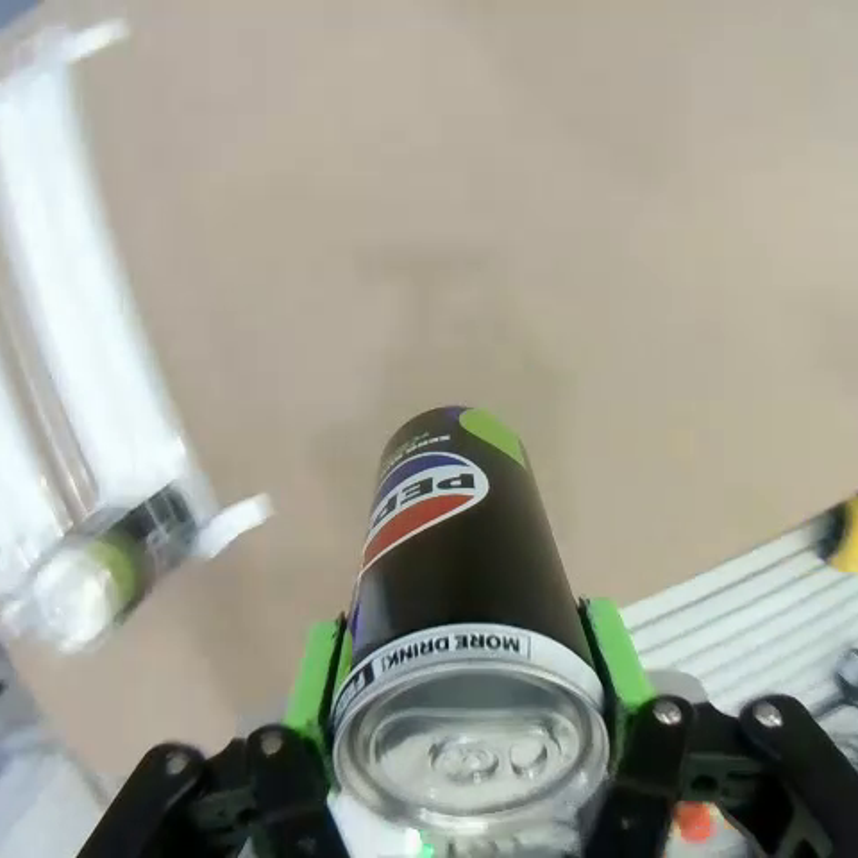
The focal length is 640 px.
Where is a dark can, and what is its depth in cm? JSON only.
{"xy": [471, 737], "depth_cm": 10.9}
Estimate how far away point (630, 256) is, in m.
0.398
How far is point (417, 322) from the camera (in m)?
0.400
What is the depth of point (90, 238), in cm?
36.9
